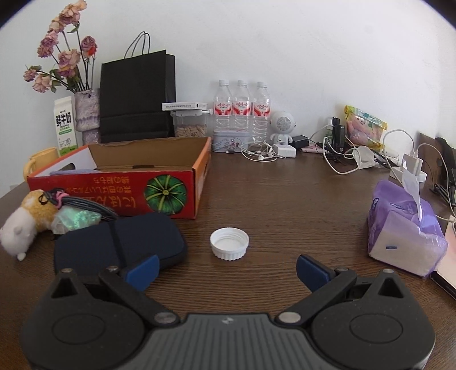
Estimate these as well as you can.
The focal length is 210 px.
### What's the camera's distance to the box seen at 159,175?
25.3 cm

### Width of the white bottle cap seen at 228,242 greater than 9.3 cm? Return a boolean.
false

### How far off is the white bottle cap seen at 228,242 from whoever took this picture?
22.6 cm

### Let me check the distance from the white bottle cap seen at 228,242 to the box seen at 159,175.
11.9 cm

